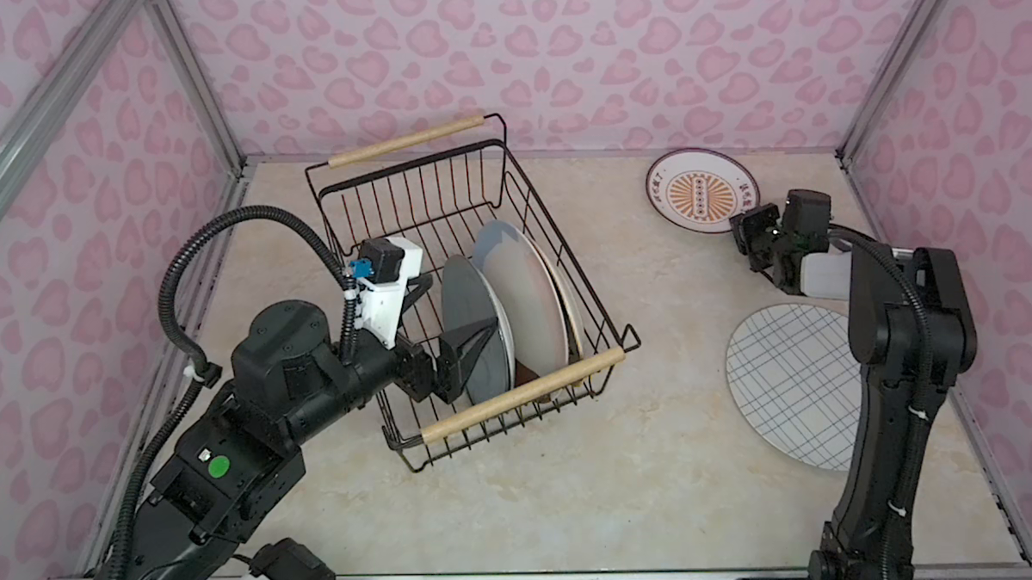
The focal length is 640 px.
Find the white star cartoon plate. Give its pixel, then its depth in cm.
(566, 307), 78.5 cm
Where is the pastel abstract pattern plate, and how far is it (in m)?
(540, 334), 0.841 m
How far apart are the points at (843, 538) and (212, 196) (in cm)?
111.9
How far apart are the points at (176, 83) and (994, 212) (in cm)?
127.4
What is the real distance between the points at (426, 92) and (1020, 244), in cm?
92.5
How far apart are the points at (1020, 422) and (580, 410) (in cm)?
59.4
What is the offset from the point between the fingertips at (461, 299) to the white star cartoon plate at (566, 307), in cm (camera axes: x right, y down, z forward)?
11.8, 2.8, 13.6
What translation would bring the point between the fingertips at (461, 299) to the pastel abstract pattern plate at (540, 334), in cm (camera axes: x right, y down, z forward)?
8.9, 7.2, 19.2
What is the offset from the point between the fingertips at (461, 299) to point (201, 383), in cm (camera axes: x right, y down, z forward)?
-20.2, 5.0, -12.6
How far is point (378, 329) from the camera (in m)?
0.56
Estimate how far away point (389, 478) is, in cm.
85.7
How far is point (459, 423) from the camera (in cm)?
70.3
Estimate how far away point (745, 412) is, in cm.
89.9
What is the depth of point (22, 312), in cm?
74.8
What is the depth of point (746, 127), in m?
1.23
